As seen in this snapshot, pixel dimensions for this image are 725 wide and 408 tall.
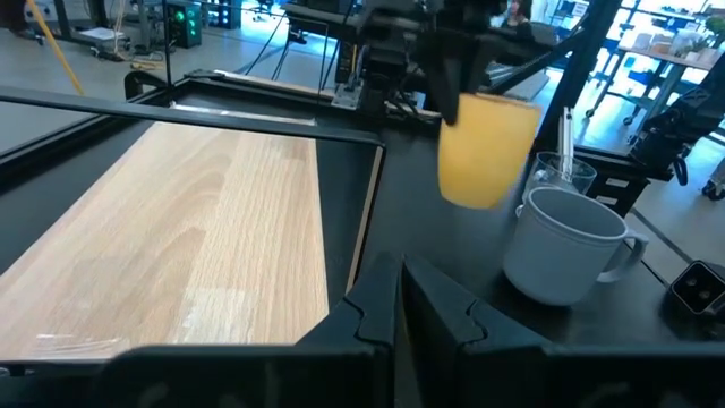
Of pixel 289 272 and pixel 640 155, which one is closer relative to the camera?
pixel 289 272

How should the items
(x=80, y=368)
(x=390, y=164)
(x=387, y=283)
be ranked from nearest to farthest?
1. (x=387, y=283)
2. (x=80, y=368)
3. (x=390, y=164)

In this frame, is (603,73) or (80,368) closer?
(80,368)

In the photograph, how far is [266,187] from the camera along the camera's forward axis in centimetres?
35.2

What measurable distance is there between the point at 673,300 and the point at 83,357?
52.8 cm

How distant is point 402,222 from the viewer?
0.438 m

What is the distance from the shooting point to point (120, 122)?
1.707ft

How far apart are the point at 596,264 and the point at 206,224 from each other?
0.332m

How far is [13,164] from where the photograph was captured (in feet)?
1.247

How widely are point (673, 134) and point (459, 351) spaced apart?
895 millimetres

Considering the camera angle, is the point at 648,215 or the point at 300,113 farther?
the point at 648,215

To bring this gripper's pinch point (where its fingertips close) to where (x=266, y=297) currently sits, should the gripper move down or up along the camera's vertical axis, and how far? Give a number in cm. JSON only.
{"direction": "down", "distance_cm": 4.0}

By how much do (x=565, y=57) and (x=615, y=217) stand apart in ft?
1.528

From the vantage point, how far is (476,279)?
0.374m

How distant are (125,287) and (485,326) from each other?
0.237 metres

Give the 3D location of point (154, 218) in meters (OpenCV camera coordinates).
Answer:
(-0.165, 0.009, 0.285)

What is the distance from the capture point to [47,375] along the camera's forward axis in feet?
0.595

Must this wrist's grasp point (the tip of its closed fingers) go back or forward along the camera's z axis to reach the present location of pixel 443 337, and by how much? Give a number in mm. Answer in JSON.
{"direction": "back", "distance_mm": 42}

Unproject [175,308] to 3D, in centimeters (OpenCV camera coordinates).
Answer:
(-11.5, 6.2, 22.0)

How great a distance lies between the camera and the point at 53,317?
19.9cm

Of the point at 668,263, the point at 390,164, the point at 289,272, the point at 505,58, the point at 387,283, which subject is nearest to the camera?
the point at 387,283

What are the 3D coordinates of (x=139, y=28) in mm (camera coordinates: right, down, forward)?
(-2283, -1803, 3669)

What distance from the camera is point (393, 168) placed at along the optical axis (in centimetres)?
56.0

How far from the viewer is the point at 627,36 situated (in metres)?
3.634

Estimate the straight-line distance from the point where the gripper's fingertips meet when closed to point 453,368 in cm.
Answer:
4.8

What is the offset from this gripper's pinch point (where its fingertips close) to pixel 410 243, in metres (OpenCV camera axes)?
(0.040, 0.021, 0.296)

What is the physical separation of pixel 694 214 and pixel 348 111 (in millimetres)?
3286
